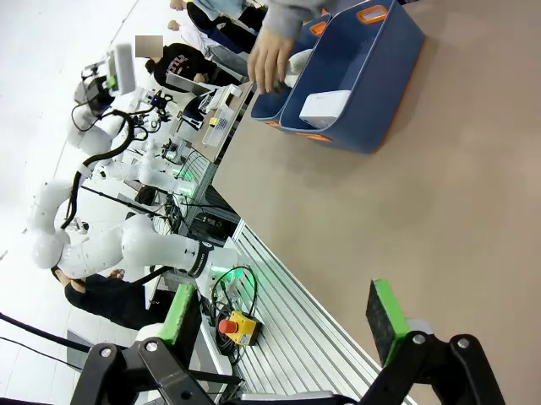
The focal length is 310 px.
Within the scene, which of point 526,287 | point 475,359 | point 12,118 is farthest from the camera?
point 12,118

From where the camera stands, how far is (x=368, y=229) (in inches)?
16.14

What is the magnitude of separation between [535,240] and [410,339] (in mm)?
230

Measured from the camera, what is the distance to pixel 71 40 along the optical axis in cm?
384.4

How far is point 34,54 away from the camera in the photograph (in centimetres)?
354.0

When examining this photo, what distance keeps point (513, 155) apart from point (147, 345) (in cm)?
35.5

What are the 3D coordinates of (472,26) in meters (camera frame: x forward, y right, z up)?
(0.333, 0.305, 0.275)

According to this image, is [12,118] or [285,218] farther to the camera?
[12,118]

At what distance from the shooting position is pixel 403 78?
41.7 cm

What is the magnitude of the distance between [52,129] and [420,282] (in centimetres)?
544.3

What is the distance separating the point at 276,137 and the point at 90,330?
13.259ft

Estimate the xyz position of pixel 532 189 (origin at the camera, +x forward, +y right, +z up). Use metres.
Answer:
(0.223, 0.258, 0.018)

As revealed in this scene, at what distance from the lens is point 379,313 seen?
115 millimetres

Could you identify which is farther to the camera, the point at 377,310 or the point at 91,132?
the point at 91,132

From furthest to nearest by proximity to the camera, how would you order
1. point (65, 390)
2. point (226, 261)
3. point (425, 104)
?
point (65, 390)
point (226, 261)
point (425, 104)

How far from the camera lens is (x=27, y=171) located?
3.833 meters

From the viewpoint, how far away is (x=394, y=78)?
0.409 metres

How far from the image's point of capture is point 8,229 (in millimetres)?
3511

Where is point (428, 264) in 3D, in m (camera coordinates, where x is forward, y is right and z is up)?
(0.307, 0.176, -0.063)

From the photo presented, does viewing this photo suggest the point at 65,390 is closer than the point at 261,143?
No

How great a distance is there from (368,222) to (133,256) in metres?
0.734

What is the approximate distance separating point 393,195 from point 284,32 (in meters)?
0.397

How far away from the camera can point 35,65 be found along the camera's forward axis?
361.5cm
